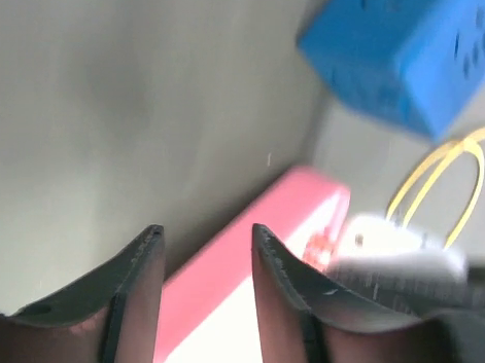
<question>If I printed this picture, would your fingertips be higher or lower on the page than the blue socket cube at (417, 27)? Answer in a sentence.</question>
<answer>The fingertips are lower in the picture.</answer>
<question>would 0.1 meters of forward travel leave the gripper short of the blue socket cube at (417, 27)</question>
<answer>no</answer>
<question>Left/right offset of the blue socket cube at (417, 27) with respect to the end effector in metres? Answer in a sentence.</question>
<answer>Laterally, the blue socket cube at (417, 27) lies away from the gripper tips by 0.078 meters right.</answer>
